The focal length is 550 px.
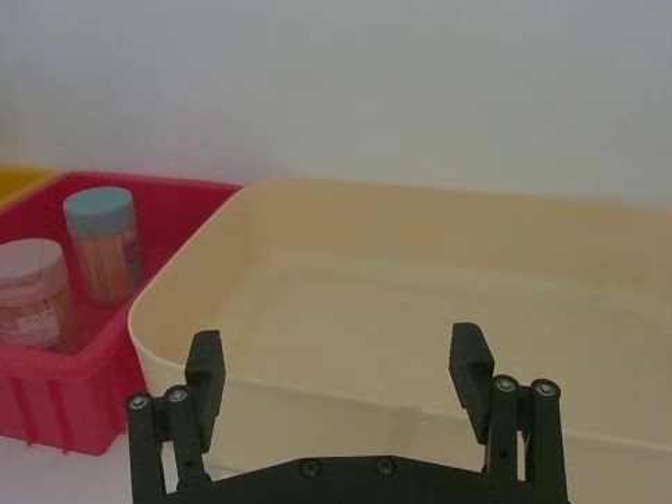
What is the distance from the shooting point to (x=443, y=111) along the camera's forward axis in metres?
0.425

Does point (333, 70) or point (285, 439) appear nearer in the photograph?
point (285, 439)

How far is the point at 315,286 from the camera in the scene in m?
0.457

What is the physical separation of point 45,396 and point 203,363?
167mm

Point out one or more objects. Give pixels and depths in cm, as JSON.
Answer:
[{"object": "cream tub", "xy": [450, 217], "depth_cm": 45.1}]

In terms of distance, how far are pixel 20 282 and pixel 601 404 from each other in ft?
1.172

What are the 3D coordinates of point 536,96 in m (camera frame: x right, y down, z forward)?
(0.149, -0.116, 0.408)

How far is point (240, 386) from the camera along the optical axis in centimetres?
23.8

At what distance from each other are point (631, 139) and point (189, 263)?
0.333 m

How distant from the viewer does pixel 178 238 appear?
1.611ft

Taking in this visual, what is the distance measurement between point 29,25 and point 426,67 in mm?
341

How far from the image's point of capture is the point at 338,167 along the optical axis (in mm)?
462

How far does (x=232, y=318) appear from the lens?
16.21 inches

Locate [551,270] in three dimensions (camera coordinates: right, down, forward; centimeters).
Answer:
(17.4, 1.4, 45.1)

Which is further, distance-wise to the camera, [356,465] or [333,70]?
[333,70]

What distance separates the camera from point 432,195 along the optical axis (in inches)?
17.59

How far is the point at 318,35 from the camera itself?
1.360 ft

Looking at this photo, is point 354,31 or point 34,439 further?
point 354,31
